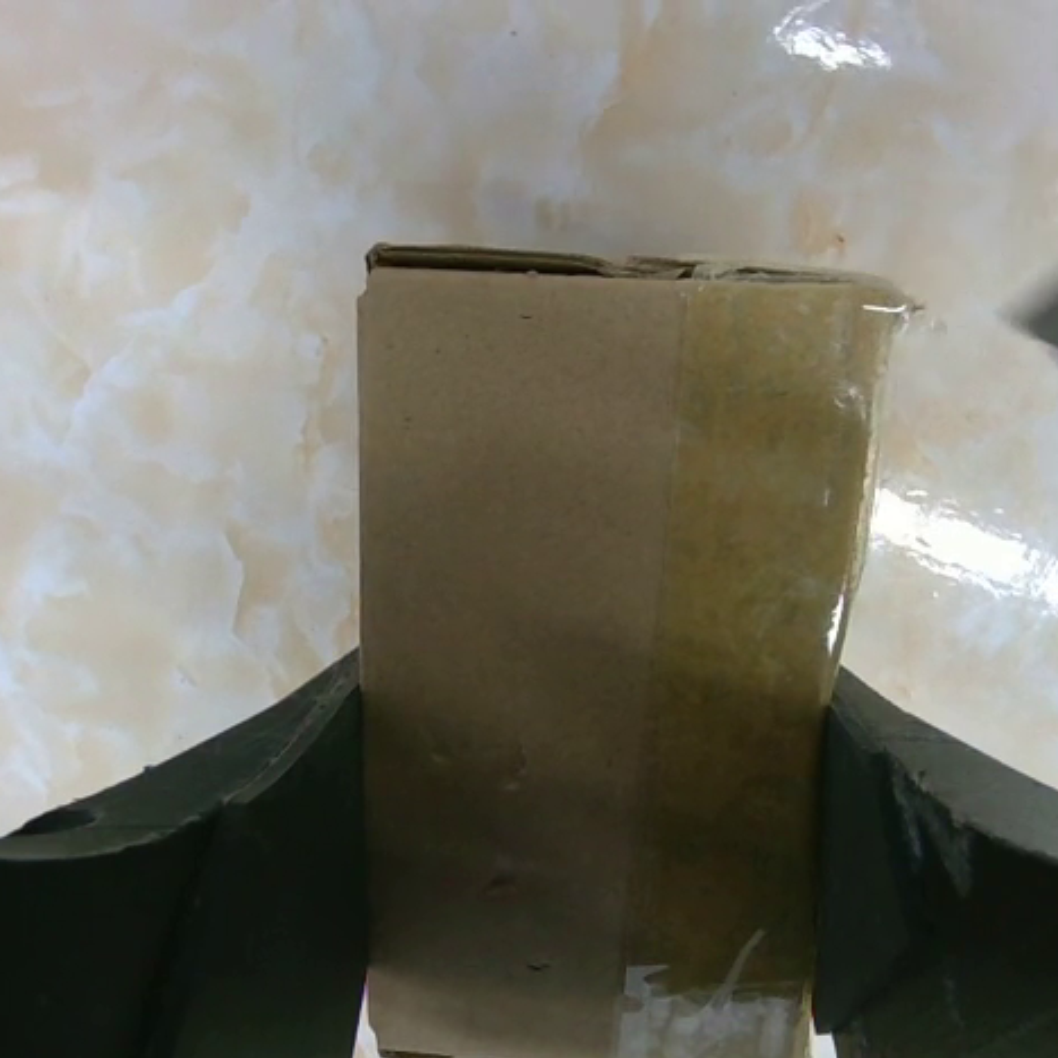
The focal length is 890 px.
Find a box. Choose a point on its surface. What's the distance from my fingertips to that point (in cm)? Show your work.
Where the fingertips would meet: pixel (584, 658), depth ≈ 14.9 cm
Box: pixel (616, 451), depth ≈ 10.5 cm
Ahead = object depth - fingertip depth = 10.5 - 14.9 = -4.4 cm
Right of the fingertips ≈ 0.3 cm
Down from the fingertips ≈ -3.0 cm
Total distance = √(ahead² + right² + down²) = √((-4.4)² + 0.3² + (-3.0)²) = 5.3 cm
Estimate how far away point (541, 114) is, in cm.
19.3
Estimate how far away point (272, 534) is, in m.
0.219
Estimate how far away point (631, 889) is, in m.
0.116
